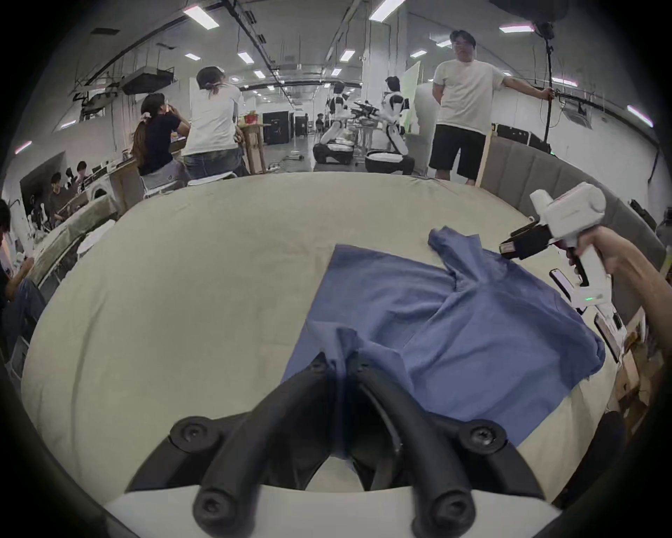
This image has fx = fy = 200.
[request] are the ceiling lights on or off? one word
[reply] On
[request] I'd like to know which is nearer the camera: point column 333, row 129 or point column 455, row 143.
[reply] Point column 455, row 143.
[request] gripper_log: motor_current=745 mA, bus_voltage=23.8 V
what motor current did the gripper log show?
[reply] The log shows a motor current of 745 mA.
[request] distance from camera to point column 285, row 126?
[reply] 18.8 ft.
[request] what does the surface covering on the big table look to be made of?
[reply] Fabric, like a tablecloth
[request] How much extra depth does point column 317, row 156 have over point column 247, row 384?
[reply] 9.5 ft.
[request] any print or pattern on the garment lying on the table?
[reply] No, plain solid colour
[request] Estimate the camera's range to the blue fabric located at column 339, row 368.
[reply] 0.3 ft.
